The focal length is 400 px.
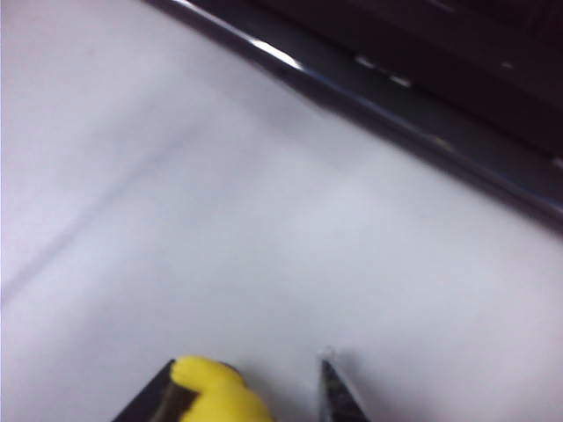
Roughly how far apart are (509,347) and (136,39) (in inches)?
5.65

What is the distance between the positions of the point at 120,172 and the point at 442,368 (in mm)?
105

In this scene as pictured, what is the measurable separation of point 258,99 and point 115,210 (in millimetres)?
54

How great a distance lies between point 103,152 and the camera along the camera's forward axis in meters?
0.12

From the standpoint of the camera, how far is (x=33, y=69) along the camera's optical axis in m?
0.13

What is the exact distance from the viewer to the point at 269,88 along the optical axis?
126mm

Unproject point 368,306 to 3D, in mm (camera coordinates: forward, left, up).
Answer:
(108, -22, -26)

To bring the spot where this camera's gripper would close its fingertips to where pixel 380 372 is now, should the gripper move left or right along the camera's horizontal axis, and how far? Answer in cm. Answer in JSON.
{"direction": "right", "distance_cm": 3.3}

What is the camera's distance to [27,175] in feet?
0.39

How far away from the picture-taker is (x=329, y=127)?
0.400ft

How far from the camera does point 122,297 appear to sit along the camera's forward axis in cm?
11.0

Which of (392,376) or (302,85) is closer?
(392,376)

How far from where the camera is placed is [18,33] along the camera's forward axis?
0.13m

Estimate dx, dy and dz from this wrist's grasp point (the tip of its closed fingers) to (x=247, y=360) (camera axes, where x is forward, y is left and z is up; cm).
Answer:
(0.9, 0.1, -0.2)

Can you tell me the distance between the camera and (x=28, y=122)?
124 millimetres

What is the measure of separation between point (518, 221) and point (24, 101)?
15.3 cm

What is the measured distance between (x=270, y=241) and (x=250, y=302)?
18 millimetres

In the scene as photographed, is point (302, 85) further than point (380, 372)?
Yes

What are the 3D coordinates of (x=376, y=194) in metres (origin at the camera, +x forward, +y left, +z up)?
(0.116, -0.026, 0.004)

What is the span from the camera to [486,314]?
10.7cm

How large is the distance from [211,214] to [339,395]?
59 millimetres

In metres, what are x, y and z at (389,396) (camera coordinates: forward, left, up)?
(0.102, -0.026, -0.047)

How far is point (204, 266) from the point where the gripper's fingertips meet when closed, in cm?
3.0

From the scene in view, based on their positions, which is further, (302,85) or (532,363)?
(302,85)
